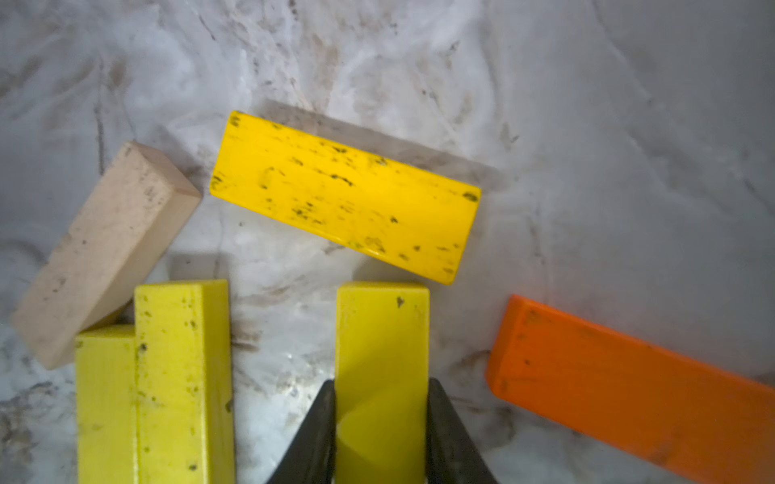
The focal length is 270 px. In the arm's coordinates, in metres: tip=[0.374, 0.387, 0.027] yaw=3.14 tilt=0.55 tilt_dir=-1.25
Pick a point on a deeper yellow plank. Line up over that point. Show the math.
Deeper yellow plank: pixel (346, 197)
Where the gripper would land: (383, 395)
Error right in the picture ~ -0.010 m
Error up in the picture ~ 0.064 m
Picture right, in the arm's axes = (cos(yaw), sin(yaw)) = (cos(3.14), sin(3.14)) = (-1.000, 0.002)
Picture up, in the arm's axes = (-sin(yaw), cos(yaw)) = (-0.002, -1.000)
Move = error right * picture right + error up * picture up = -0.010 * (-1.000, 0.002) + 0.064 * (-0.002, -1.000) = (0.010, -0.064) m
Target = tip + move = (0.374, 0.387) + (0.010, -0.064) = (0.384, 0.323) m
Length of the move = sqrt(0.010**2 + (-0.064)**2) = 0.065 m
Lined up before moving (within 0.02 m)? 0.065 >= 0.02, so no
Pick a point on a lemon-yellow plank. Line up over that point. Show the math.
Lemon-yellow plank: pixel (382, 330)
Where the gripper would land: (383, 395)
Error right in the picture ~ 0.002 m
Error up in the picture ~ 0.025 m
Picture right, in the arm's axes = (cos(yaw), sin(yaw)) = (cos(3.14), sin(3.14)) = (-1.000, 0.002)
Picture up, in the arm's axes = (-sin(yaw), cos(yaw)) = (-0.002, -1.000)
Move = error right * picture right + error up * picture up = 0.002 * (-1.000, 0.002) + 0.025 * (-0.002, -1.000) = (-0.002, -0.025) m
Target = tip + move = (0.374, 0.387) + (-0.002, -0.025) = (0.372, 0.362) m
Length of the move = sqrt((-0.002)**2 + (-0.025)**2) = 0.025 m
Lined up before moving (within 0.02 m)? 0.025 >= 0.02, so no
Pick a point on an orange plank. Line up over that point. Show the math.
Orange plank: pixel (629, 389)
Where the gripper would land: (383, 395)
Error right in the picture ~ 0.072 m
Error up in the picture ~ 0.011 m
Picture right, in the arm's axes = (cos(yaw), sin(yaw)) = (cos(3.14), sin(3.14)) = (-1.000, 0.002)
Picture up, in the arm's axes = (-sin(yaw), cos(yaw)) = (-0.002, -1.000)
Move = error right * picture right + error up * picture up = 0.072 * (-1.000, 0.002) + 0.011 * (-0.002, -1.000) = (-0.072, -0.011) m
Target = tip + move = (0.374, 0.387) + (-0.072, -0.011) = (0.302, 0.376) m
Length of the move = sqrt((-0.072)**2 + (-0.011)**2) = 0.073 m
Lined up before moving (within 0.02 m)? 0.073 >= 0.02, so no
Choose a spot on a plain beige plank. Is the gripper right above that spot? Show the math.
Plain beige plank: pixel (105, 251)
Where the gripper would land: (383, 395)
Error right in the picture ~ -0.110 m
Error up in the picture ~ 0.047 m
Picture right, in the arm's axes = (cos(yaw), sin(yaw)) = (cos(3.14), sin(3.14)) = (-1.000, 0.002)
Picture up, in the arm's axes = (-sin(yaw), cos(yaw)) = (-0.002, -1.000)
Move = error right * picture right + error up * picture up = -0.110 * (-1.000, 0.002) + 0.047 * (-0.002, -1.000) = (0.110, -0.047) m
Target = tip + move = (0.374, 0.387) + (0.110, -0.047) = (0.484, 0.340) m
Length of the move = sqrt(0.110**2 + (-0.047)**2) = 0.120 m
Lined up (within 0.02 m)? 0.120 >= 0.02, so no
